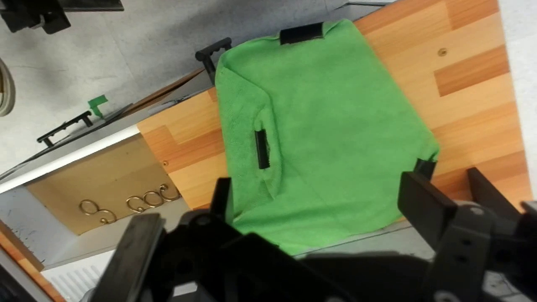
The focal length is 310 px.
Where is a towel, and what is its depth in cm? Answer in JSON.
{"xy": [310, 90], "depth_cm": 33.5}
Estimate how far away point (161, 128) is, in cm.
38.8
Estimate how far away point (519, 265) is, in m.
0.113
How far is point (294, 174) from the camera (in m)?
0.378
